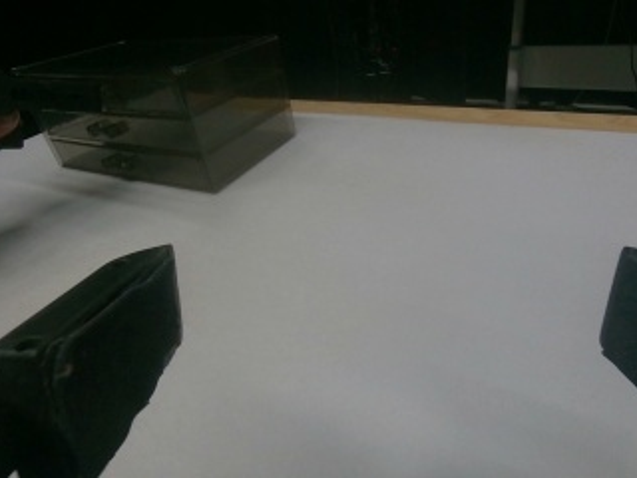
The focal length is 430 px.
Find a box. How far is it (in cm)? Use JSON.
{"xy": [168, 112], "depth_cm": 34.5}
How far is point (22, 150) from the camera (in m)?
0.547
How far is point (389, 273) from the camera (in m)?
0.263
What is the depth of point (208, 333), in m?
0.241
